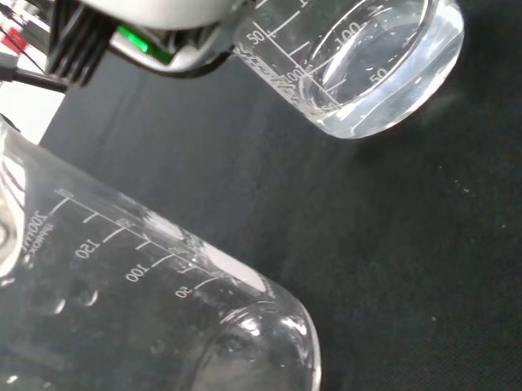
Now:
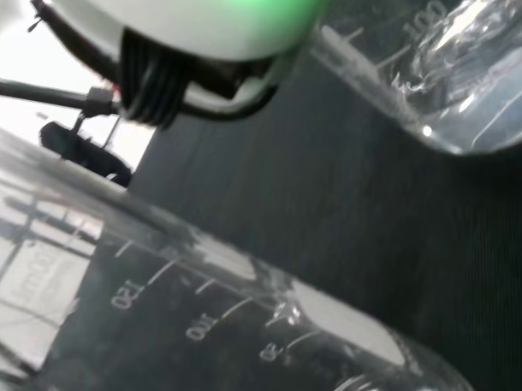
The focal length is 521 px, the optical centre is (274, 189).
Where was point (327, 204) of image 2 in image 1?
[231, 190]
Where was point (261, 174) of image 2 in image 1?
[176, 157]
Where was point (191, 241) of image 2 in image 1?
[143, 216]
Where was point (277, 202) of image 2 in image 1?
[190, 184]
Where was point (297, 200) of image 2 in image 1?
[207, 184]
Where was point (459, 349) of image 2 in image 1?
[310, 299]
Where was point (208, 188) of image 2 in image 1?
[124, 163]
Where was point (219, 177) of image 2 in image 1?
[136, 154]
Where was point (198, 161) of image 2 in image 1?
[114, 135]
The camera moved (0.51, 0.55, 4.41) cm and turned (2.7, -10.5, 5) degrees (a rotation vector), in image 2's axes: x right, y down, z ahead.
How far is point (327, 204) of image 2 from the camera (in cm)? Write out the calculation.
Same point in image 1: (231, 190)
Lens distortion: small
With the camera's turn undone = (231, 190) rotated by (-2.7, 10.5, -5) degrees = (328, 214)
Parallax in y = 214 - 204 = 10 px
Pixels from centre = 214 - 189 = 25 px
Depth = (focal length * move down - pixels from centre * move ahead) / parallax = (521 * 0.55 - 25 * 4.41) / 10 = (286.55 - 110.25) / 10 = 176.3 / 10 = 17.6 cm
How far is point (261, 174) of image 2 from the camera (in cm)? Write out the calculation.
Same point in image 1: (176, 157)
Lens distortion: small
With the camera's turn undone = (176, 157) rotated by (-2.7, 10.5, -5) degrees = (271, 186)
Parallax in y = 186 - 174 = 12 px
Pixels from centre = 186 - 189 = -3 px
Depth = (focal length * move down - pixels from centre * move ahead) / parallax = (521 * 0.55 - (-3) * 4.41) / 12 = (286.55 - (-13.23)) / 12 = 299.78 / 12 = 25.0 cm
